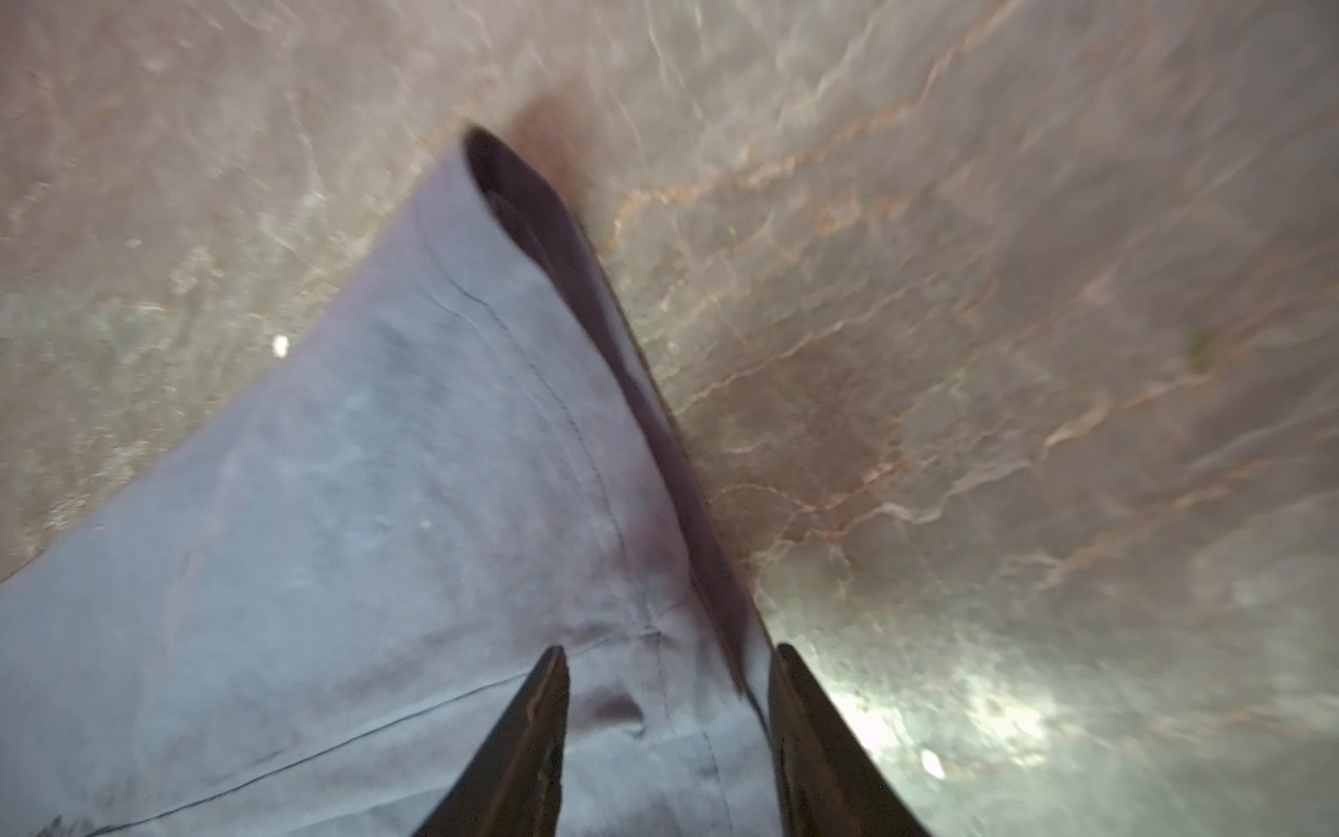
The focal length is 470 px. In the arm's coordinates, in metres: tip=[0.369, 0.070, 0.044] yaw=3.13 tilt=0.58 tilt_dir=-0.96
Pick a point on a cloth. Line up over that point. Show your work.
Cloth: pixel (405, 462)
Where the gripper would land: (695, 617)
Error right in the image ~ -0.082 m
Error up in the image ~ 0.036 m
Image right, in the arm's axes = (cos(yaw), sin(yaw)) = (cos(3.13), sin(3.13)) = (-1.000, 0.012)
Image up, in the arm's axes = (-sin(yaw), cos(yaw)) = (-0.012, -1.000)
Move = error right * image right + error up * image up = -0.082 * (-1.000, 0.012) + 0.036 * (-0.012, -1.000) = (0.082, -0.037) m
New position = tip + move = (0.369, 0.070) + (0.082, -0.037) = (0.451, 0.033) m
Length of the move = sqrt(0.082**2 + (-0.037)**2) = 0.090 m
Lined up before the move (within 0.02 m)? 0.090 >= 0.02, so no
